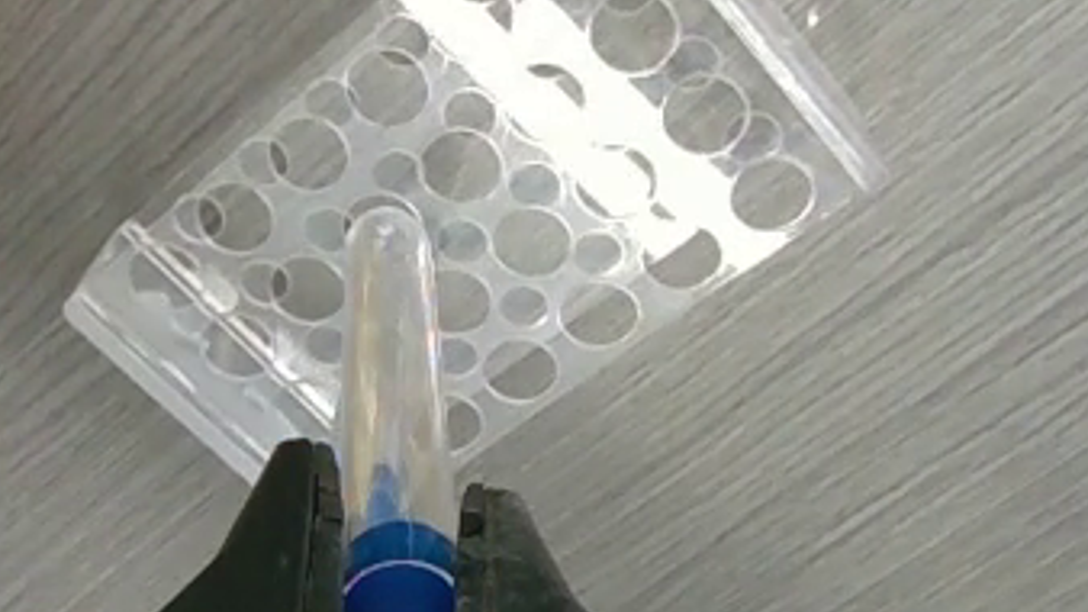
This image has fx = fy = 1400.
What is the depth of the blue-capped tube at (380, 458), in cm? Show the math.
Actual size: about 1.1 cm
Edges: (342, 459), (448, 457)
Size in the image = sqrt((448 - 342)^2 + (459 - 457)^2) = 106 px
Depth = focal length * actual size / size in the image = 1400 * 1.1 / 106 = 14.5 cm
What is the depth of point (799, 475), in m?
0.307
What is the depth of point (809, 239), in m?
0.279
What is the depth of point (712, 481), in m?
0.309
